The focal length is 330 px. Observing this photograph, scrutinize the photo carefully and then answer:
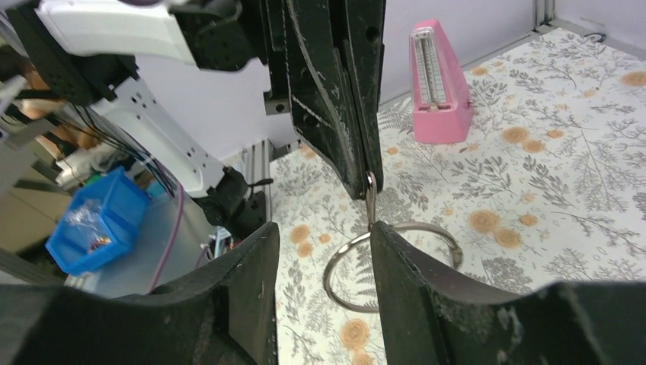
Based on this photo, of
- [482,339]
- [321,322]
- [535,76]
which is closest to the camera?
[482,339]

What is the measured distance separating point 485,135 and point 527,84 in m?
0.152

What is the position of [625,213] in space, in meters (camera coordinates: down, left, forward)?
(0.033, -0.362, 0.394)

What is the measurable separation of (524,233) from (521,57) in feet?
1.433

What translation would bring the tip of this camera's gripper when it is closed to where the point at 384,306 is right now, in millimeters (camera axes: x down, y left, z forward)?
(24, -21, -35)

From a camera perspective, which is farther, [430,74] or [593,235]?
[430,74]

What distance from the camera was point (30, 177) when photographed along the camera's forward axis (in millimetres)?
2673

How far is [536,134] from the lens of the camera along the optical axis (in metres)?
0.528

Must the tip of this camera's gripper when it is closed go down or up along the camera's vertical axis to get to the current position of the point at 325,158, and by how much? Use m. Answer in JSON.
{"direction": "up", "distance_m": 0.035}

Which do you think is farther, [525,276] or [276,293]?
[276,293]

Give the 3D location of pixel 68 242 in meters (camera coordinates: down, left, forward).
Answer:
(0.138, 0.625, 0.789)

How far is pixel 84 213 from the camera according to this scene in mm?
772

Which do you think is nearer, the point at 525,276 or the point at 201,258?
the point at 525,276

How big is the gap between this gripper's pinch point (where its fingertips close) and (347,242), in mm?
396

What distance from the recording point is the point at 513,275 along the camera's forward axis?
399 millimetres

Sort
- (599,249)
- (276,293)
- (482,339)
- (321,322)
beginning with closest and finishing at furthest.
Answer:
(482,339)
(599,249)
(321,322)
(276,293)

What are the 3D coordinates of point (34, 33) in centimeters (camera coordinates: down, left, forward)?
(-16.3, 30.9, 34.6)

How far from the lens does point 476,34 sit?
2.552ft

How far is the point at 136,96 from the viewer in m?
0.447

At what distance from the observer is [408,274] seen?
0.275 ft

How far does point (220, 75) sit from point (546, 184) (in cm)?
68.2

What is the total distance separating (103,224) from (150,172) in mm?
187

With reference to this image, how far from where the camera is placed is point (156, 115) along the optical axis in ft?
1.540

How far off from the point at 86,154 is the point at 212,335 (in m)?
1.298

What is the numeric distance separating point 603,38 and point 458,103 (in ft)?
1.136

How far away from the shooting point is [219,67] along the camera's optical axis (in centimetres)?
29.8

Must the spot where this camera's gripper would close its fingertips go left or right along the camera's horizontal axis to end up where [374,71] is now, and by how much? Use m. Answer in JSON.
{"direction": "right", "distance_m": 0.026}
